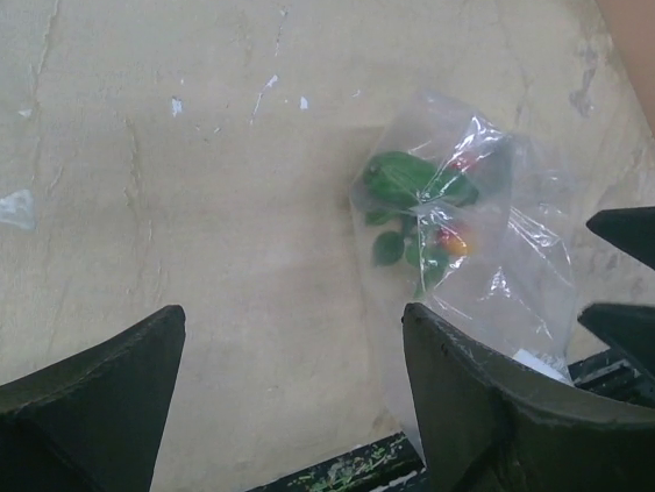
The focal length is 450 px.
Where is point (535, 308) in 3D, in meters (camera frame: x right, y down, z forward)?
(0.183, 0.055, 0.401)

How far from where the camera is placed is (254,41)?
0.234 meters

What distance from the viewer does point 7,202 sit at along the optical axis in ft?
0.623

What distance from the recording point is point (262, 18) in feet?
0.769

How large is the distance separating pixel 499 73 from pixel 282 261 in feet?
0.708

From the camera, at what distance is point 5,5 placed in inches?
7.03

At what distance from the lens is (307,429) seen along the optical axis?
0.294 m

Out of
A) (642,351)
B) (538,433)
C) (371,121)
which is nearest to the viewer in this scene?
(538,433)

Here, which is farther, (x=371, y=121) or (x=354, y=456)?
(x=354, y=456)

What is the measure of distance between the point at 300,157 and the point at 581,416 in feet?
0.714

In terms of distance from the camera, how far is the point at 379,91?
280mm

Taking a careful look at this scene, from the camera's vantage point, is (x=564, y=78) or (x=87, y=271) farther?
(x=564, y=78)

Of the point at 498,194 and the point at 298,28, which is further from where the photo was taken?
the point at 498,194

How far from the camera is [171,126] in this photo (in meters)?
0.220

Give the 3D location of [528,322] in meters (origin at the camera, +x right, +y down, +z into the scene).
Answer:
(0.176, 0.067, 0.399)

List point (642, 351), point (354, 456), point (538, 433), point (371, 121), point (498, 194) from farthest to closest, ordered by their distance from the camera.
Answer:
point (498, 194), point (354, 456), point (371, 121), point (642, 351), point (538, 433)

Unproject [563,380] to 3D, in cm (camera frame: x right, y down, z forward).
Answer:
(22.0, 12.6, 42.6)

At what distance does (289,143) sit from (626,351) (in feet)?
0.626

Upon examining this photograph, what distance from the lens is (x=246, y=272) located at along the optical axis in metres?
0.253

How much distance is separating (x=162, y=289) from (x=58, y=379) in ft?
0.493

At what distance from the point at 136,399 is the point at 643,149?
0.517 metres

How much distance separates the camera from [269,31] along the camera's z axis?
237 mm

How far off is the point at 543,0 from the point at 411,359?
334 millimetres
